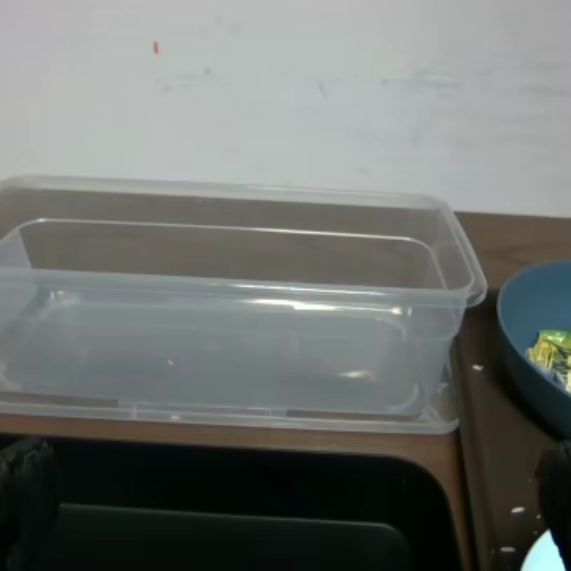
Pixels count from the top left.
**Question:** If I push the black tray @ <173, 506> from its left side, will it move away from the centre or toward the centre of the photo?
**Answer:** toward the centre

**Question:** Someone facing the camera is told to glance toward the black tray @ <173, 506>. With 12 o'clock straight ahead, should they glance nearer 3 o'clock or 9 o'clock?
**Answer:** 3 o'clock

